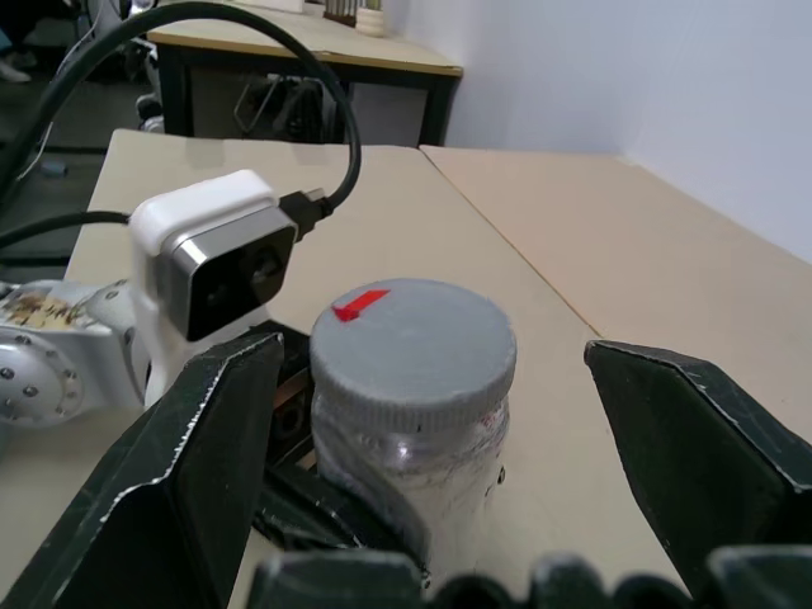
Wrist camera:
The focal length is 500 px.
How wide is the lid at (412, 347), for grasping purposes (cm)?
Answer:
I'd say 4.6 cm.
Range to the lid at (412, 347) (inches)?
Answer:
I'd estimate 4.6 in.
